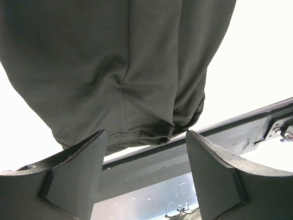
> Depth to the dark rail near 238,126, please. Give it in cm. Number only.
31.6
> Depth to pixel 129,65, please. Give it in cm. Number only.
16.7
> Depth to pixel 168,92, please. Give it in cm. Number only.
19.6
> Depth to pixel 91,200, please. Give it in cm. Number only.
11.8
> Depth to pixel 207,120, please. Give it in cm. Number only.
28.2
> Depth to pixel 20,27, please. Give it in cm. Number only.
12.7
